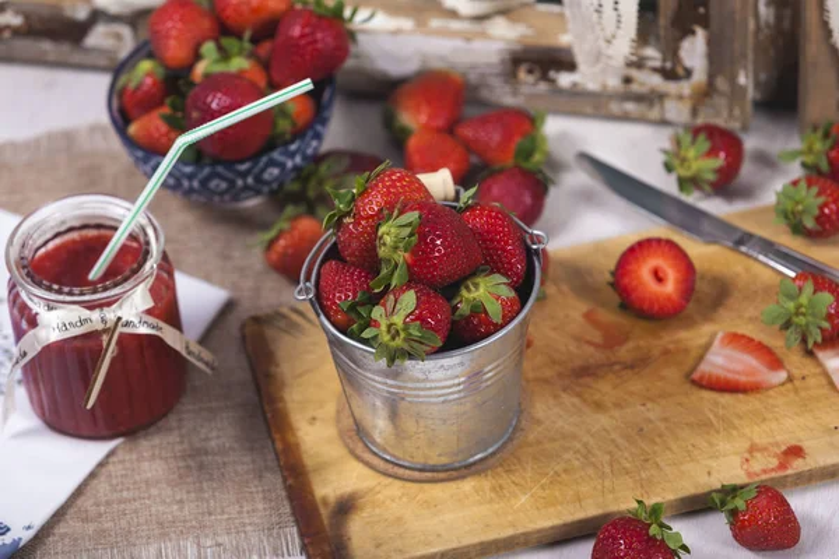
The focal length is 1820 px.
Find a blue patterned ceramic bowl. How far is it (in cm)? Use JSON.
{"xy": [228, 173], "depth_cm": 93.0}
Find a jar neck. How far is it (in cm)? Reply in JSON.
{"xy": [76, 229], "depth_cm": 86.5}
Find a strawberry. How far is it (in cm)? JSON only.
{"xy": [371, 211], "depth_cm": 78.1}
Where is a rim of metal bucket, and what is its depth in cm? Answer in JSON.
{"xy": [327, 241], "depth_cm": 83.7}
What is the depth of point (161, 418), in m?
0.876
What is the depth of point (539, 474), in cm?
83.2
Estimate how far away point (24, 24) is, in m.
1.078
